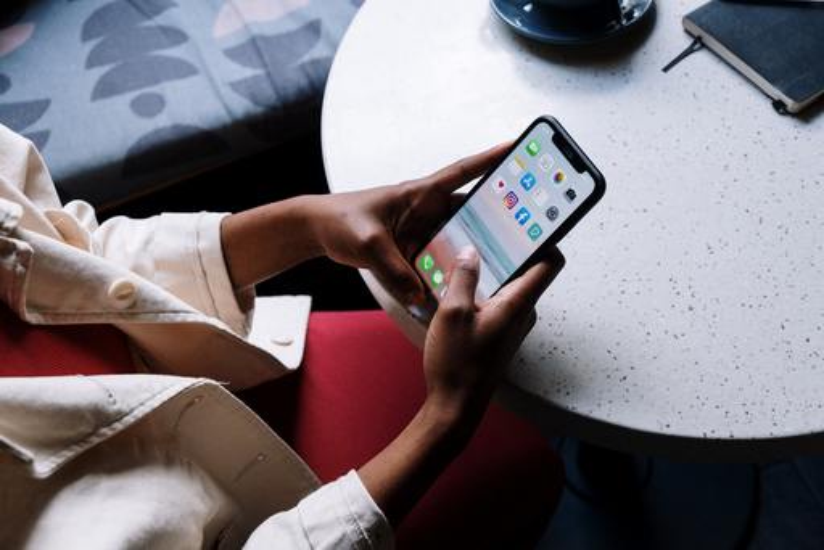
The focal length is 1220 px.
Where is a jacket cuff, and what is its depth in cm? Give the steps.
Pixel: (221, 279)
Edges: (200, 214), (242, 335)
Span in pixels = sqrt((242 - 200)**2 + (335 - 214)**2) = 128 px
Actual span ~ 10.1 cm
Distance = focal length * actual span / span in pixels = 1220 * 10.1 / 128 = 96.3 cm
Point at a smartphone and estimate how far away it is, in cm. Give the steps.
Pixel: (515, 209)
Edges: (430, 290), (580, 150)
Span in pixels = sqrt((580 - 430)**2 + (290 - 150)**2) = 205 px
Actual span ~ 14.3 cm
Distance = focal length * actual span / span in pixels = 1220 * 14.3 / 205 = 85.1 cm
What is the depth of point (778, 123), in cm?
93.7
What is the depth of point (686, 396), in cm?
82.1
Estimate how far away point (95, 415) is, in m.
0.80
